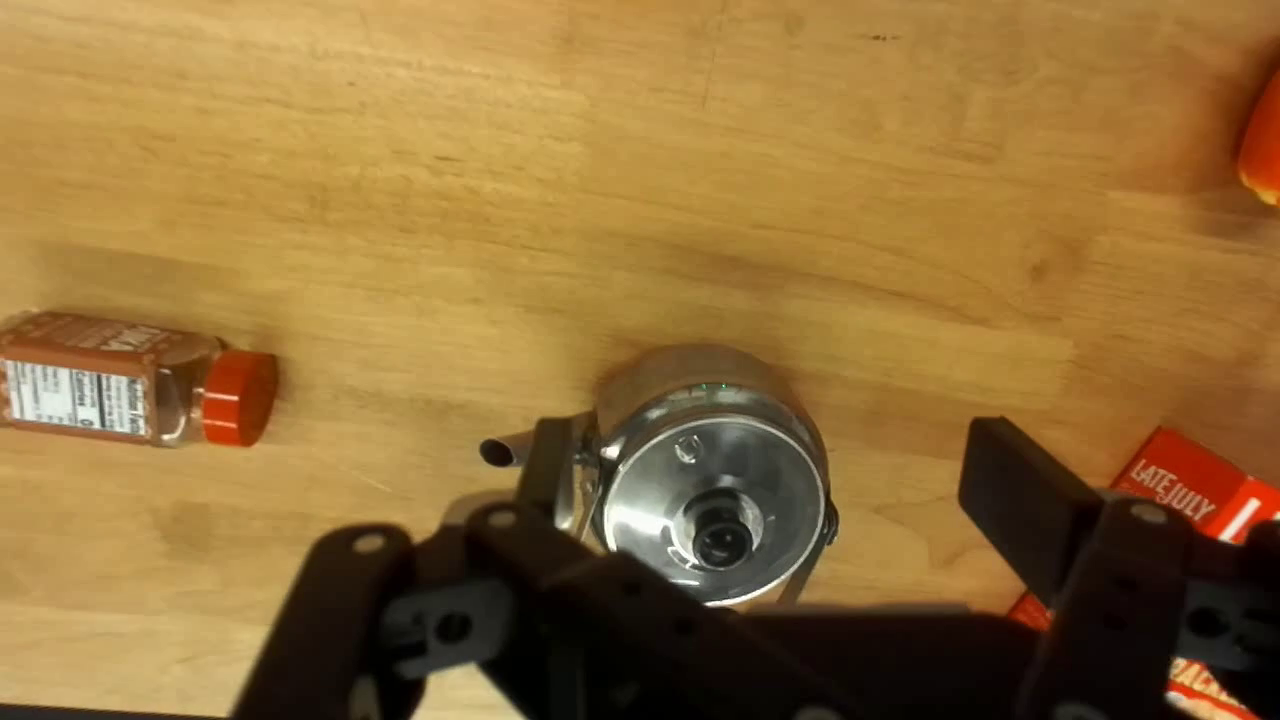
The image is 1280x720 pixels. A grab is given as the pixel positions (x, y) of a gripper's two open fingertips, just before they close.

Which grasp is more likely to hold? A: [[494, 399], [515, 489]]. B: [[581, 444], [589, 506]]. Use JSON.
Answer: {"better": "A", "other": "misses"}

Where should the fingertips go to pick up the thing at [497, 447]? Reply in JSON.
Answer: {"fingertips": [[496, 415], [504, 476]]}

